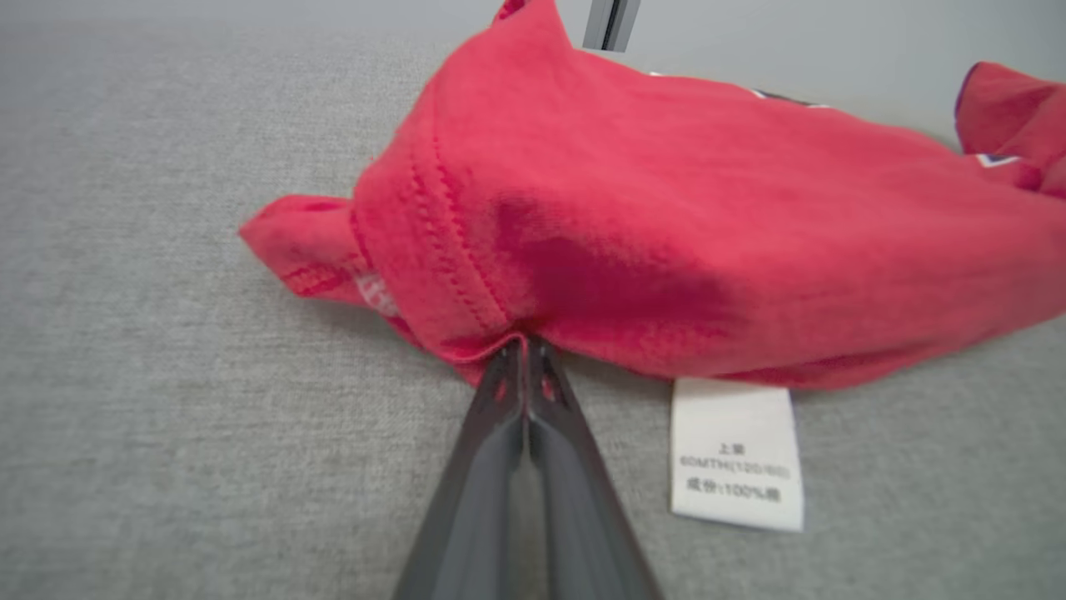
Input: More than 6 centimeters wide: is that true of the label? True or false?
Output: false
